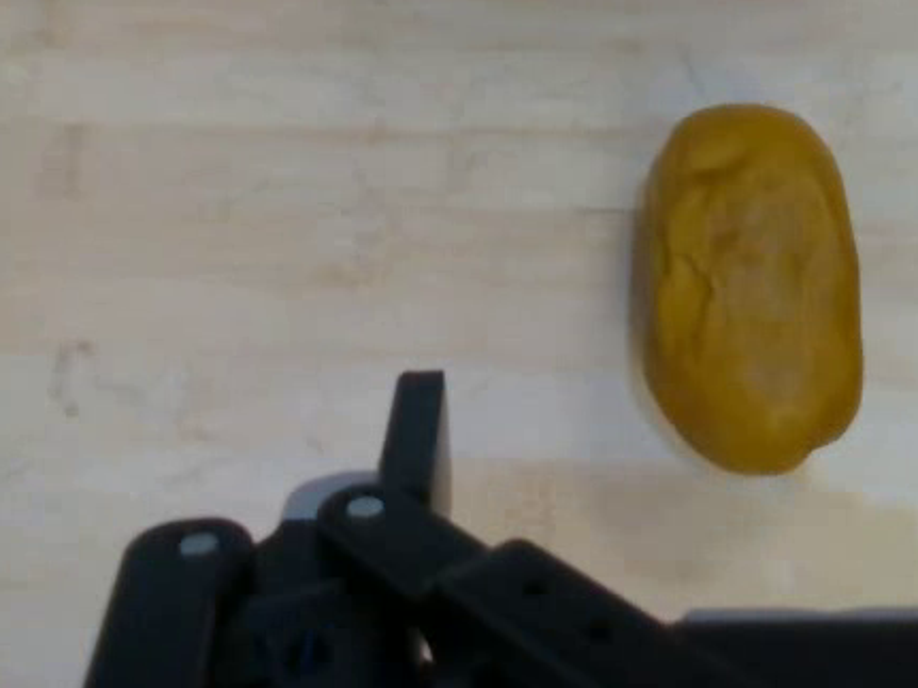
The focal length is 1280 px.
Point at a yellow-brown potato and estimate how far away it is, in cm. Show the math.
Location: (746, 226)
Endpoints: (736, 107), (762, 471)
Apparent size = √((762 − 736)² + (471 − 107)²) = 365 px
Actual size ≈ 9.1 cm
Depth = focal length × actual size / apparent size = 1280 × 9.1 / 365 = 31.9 cm
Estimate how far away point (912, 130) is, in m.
0.372
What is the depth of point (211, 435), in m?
0.383
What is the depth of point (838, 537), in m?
0.351
